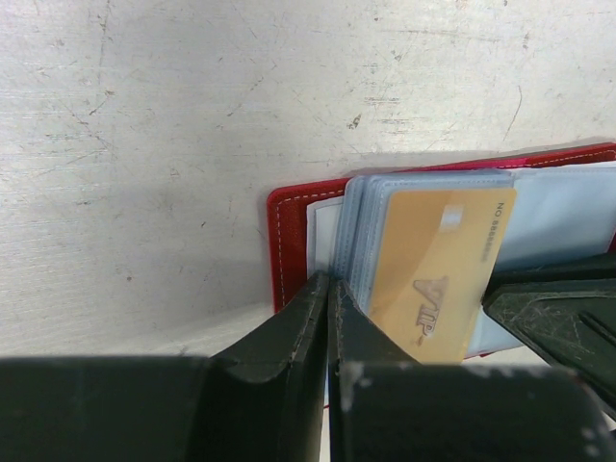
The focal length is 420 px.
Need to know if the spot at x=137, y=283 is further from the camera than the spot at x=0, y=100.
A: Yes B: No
A
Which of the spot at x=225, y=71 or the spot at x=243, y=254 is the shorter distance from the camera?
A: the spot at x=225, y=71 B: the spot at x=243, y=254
A
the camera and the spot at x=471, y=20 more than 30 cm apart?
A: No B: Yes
A
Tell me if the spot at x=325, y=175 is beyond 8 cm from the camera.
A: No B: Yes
B
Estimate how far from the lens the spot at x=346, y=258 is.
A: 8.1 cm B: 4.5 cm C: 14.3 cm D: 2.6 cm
C
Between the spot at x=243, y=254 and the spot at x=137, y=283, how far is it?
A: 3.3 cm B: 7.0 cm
A
